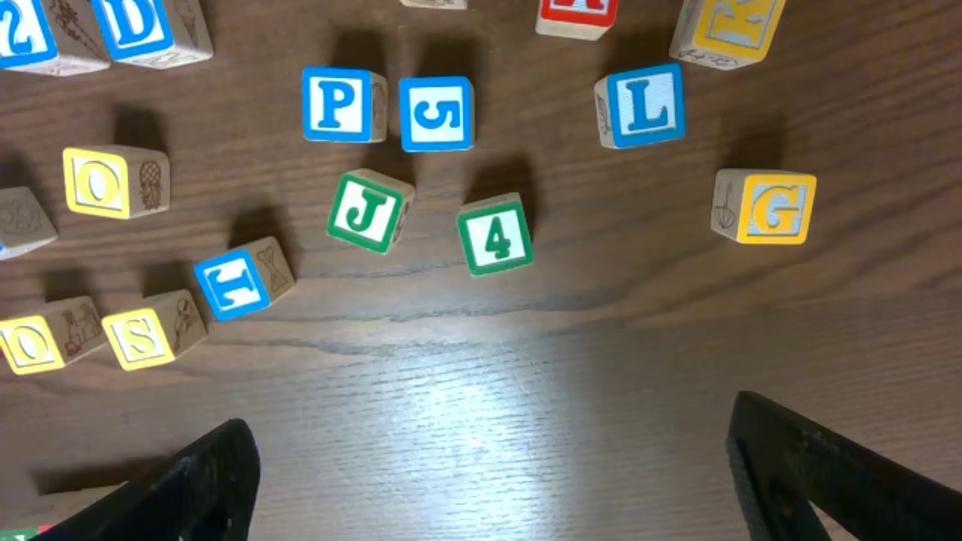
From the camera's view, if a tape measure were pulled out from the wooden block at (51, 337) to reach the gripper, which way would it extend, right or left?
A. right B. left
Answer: A
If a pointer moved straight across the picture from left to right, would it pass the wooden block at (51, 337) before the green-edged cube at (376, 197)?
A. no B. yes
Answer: B
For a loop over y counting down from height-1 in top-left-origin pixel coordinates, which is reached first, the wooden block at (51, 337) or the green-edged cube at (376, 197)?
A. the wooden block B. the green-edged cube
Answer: A
